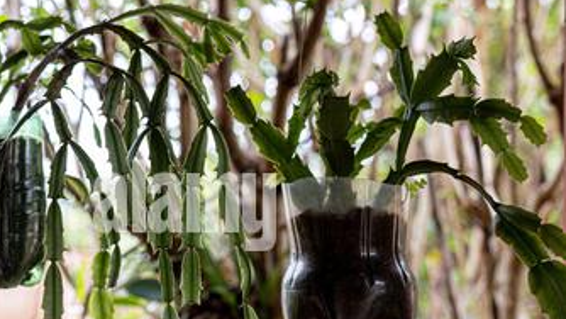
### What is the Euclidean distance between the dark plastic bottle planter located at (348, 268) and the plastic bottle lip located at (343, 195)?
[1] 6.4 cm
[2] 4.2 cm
[1]

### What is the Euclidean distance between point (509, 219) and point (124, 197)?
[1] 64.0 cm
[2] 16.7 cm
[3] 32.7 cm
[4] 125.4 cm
[3]

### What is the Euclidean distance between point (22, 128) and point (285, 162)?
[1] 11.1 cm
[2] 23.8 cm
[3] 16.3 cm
[2]

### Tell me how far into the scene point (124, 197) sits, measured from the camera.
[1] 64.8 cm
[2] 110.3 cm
[2]

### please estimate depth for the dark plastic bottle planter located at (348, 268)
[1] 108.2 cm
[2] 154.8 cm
[1]

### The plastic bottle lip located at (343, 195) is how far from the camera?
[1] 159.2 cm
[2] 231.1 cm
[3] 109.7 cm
[3]

